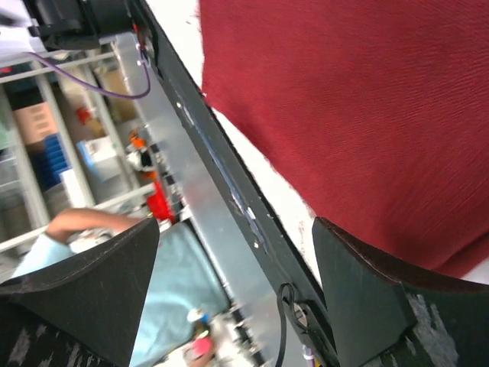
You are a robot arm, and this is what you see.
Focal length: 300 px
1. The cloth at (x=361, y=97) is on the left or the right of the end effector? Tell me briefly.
In this image, the cloth at (x=361, y=97) sits on the gripper's right.
